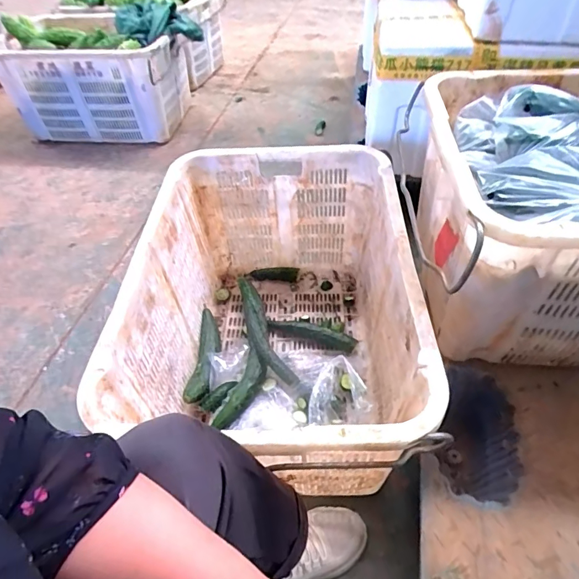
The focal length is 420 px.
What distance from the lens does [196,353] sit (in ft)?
3.164

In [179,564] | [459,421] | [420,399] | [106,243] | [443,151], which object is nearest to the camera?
[179,564]

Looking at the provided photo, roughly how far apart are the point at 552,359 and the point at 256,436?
0.559 meters

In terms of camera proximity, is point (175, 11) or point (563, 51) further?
point (175, 11)

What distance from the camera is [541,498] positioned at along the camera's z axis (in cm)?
62.4

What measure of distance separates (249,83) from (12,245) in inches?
51.99

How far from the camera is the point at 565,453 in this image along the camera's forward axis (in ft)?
2.223

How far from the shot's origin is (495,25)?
3.097 ft

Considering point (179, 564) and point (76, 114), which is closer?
point (179, 564)

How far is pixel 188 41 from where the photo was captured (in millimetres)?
1514

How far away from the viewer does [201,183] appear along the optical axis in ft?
3.204

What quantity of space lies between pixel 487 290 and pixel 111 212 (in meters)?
1.149

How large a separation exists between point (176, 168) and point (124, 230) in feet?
1.612

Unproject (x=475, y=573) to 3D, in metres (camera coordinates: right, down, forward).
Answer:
(0.255, 0.387, 0.569)

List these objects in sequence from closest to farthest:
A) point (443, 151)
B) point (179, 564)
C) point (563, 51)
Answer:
point (179, 564) → point (443, 151) → point (563, 51)

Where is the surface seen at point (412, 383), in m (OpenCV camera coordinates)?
(0.168, 0.128, 0.569)

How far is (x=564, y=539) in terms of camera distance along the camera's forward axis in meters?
0.584

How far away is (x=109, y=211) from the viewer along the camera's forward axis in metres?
1.343

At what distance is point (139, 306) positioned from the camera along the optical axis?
2.194 feet

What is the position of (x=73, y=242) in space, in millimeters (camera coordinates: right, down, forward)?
(-651, -141, 1256)

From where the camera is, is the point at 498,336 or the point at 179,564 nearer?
the point at 179,564

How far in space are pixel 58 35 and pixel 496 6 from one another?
1.263 m

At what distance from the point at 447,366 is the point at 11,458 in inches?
28.11
